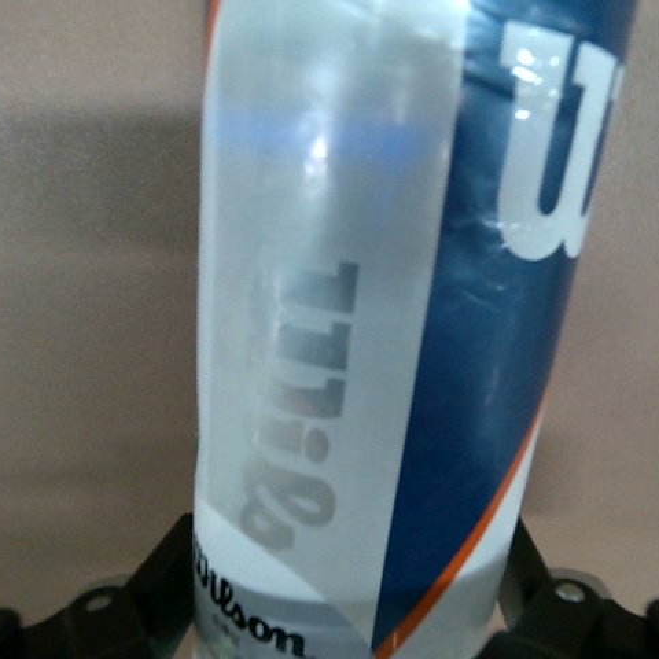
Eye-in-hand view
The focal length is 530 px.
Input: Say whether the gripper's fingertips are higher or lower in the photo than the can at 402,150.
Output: Lower
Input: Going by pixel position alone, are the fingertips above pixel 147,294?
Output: No
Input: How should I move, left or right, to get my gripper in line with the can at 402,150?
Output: Right!
